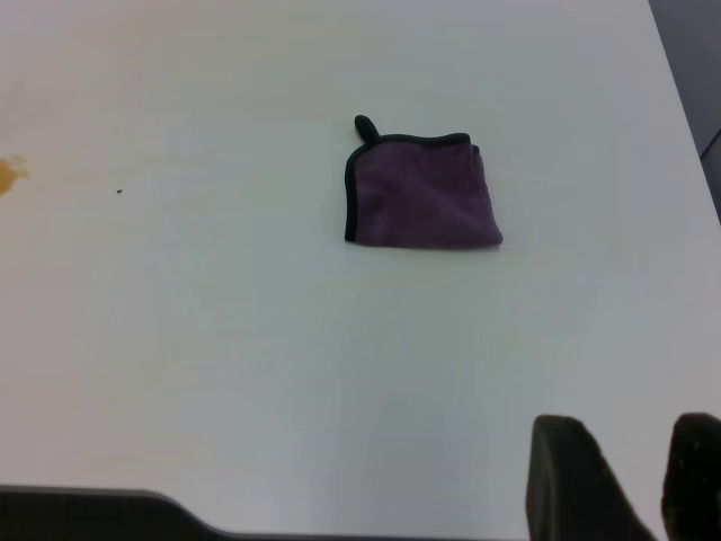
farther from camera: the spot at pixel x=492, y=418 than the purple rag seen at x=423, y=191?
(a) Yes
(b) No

(b) No

